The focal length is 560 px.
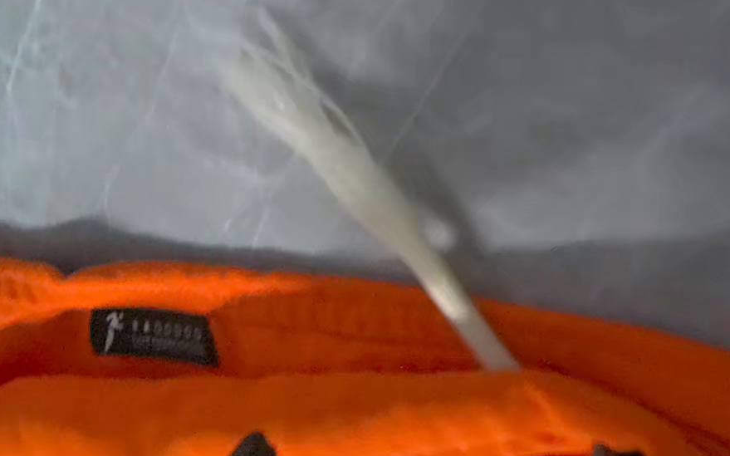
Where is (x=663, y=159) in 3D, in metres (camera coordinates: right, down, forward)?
(0.049, -0.010, 0.085)

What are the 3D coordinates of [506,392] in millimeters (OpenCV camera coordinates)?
(25, 26, 99)

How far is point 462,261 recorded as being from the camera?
11.1 cm

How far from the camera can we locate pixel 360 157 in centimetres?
11.5

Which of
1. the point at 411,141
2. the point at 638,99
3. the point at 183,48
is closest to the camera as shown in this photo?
the point at 638,99

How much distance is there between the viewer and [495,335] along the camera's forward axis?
0.11 meters

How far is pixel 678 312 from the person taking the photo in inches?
3.62

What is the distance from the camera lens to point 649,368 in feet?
0.31

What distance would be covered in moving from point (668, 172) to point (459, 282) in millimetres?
44

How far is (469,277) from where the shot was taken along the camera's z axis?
11.1 cm

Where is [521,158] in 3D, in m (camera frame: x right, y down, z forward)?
(0.029, -0.012, 0.097)

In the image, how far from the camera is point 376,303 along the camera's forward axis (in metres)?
0.12

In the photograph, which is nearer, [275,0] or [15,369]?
[275,0]

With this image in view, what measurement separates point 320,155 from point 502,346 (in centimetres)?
5.1

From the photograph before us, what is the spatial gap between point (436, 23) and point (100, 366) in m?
0.13

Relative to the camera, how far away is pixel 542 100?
0.301 feet

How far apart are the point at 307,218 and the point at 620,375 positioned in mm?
70

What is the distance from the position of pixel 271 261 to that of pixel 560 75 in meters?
0.08

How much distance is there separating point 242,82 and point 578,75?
73 millimetres

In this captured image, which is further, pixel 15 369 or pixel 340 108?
pixel 15 369

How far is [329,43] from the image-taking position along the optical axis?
0.361 ft

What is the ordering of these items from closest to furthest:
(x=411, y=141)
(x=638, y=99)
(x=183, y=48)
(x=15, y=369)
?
(x=638, y=99)
(x=411, y=141)
(x=183, y=48)
(x=15, y=369)
